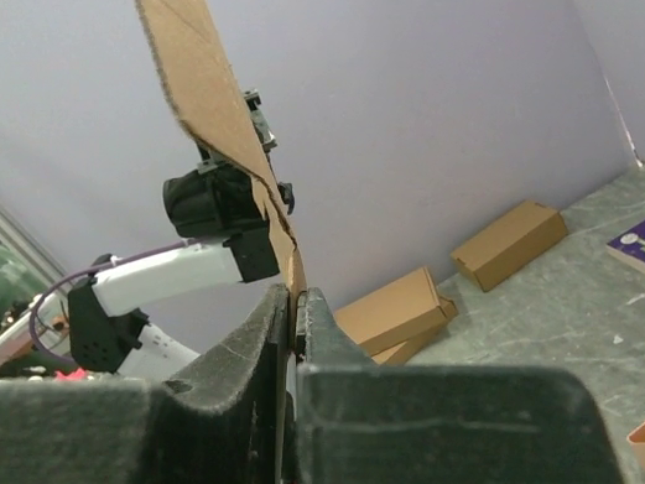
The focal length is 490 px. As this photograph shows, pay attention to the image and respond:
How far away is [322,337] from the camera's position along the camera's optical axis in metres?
0.101

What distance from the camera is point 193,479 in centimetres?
4.5

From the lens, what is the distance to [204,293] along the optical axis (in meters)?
0.960

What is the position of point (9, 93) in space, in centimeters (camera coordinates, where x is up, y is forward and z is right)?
(24.2, 77.4, -51.0)

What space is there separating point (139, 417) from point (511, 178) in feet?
3.192

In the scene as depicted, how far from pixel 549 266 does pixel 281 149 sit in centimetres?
50.0

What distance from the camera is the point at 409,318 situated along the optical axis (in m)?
0.815

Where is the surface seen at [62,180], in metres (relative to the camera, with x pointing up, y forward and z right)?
(0.108, 0.835, -0.453)

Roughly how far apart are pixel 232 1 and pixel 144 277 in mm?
465

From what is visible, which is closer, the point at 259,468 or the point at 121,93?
the point at 259,468

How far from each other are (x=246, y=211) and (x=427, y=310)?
1.308 ft

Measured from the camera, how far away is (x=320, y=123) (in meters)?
0.848

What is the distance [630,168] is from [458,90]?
0.373 meters

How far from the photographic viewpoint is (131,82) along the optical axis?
788 millimetres

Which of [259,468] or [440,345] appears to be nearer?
[259,468]

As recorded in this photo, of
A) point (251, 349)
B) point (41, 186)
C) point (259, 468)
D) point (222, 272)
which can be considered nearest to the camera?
point (259, 468)

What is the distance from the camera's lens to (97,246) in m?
0.888

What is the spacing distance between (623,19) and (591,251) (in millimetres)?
362

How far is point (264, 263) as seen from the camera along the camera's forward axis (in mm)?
555

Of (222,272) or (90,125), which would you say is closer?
(222,272)

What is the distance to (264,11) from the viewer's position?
30.22 inches

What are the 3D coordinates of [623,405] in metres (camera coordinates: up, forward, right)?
(-0.190, 0.568, 0.350)

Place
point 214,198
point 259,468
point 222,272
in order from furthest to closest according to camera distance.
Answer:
point 222,272 > point 214,198 > point 259,468
